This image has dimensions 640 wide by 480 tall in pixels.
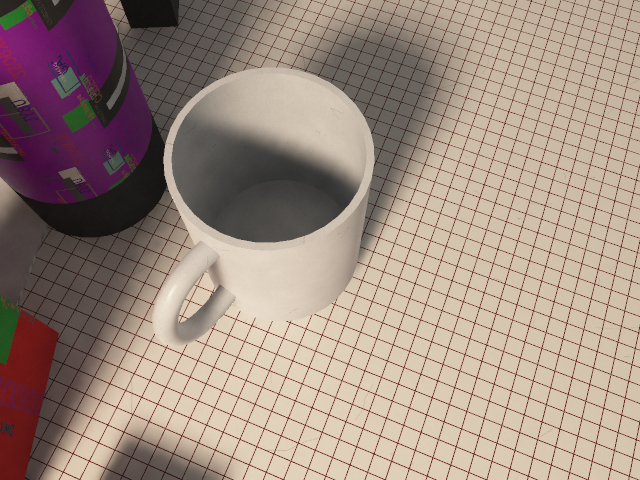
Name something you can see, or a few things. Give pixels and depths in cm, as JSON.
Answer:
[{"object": "mug", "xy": [265, 189], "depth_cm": 33.0}]

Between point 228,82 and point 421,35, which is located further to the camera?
point 421,35

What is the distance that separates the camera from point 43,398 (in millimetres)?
288

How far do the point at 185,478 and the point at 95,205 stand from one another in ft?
0.432

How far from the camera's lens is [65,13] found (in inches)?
8.03

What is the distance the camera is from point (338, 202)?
0.324 meters

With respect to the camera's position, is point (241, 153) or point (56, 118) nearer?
point (56, 118)

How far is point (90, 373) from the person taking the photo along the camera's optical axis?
29.5cm

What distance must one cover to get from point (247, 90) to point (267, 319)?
112 mm

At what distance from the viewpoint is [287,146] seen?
30.0cm

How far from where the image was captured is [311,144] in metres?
0.292

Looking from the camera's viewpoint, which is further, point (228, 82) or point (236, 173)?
point (236, 173)

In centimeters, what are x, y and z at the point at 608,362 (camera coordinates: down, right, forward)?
(5.9, 13.9, 29.9)

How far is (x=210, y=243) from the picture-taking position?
0.230m

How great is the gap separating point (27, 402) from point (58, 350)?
1.28 inches

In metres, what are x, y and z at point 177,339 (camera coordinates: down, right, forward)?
(0.040, -0.058, 0.251)

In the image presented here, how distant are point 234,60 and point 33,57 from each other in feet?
0.575

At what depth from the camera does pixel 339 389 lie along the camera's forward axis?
0.962 feet
